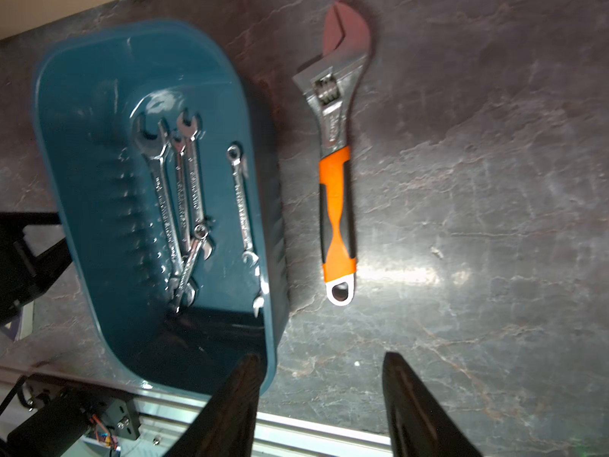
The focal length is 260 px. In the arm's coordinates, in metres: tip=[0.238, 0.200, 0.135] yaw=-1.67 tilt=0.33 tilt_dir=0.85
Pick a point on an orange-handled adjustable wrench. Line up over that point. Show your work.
Orange-handled adjustable wrench: at (336, 205)
Where the gripper would land: (360, 248)
Gap right in the picture ≈ -0.018 m
Gap up in the picture ≈ 0.035 m
Picture right, in the arm's axes = (cos(yaw), sin(yaw)) = (cos(-1.67), sin(-1.67)) = (-0.099, -0.995)
Picture up, in the arm's axes = (-sin(yaw), cos(yaw)) = (0.995, -0.099)
Move = gap right × picture right + gap up × picture up = -0.018 × (-0.099, -0.995) + 0.035 × (0.995, -0.099) = (0.037, 0.014) m
Target = tip + move = (0.238, 0.200) + (0.037, 0.014) = (0.275, 0.214) m
Length of the move = √(0.037² + 0.014²) = 0.040 m
Lined up before moving (within 0.02 m)? 0.040 ≥ 0.02, so no
